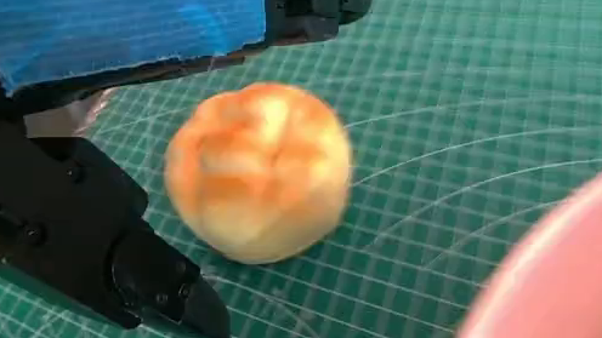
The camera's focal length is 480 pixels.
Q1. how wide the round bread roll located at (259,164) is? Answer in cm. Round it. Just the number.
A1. 8

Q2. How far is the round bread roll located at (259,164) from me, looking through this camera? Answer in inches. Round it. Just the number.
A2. 7

